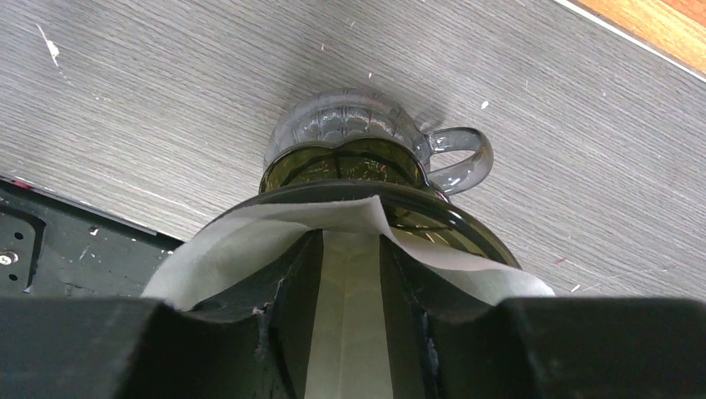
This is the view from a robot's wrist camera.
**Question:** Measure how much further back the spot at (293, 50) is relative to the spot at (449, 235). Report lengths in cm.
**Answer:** My estimate is 10.3 cm.

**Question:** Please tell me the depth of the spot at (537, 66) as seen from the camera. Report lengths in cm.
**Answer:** Close to 23.5 cm.

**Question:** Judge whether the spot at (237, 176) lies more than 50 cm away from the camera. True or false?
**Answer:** False

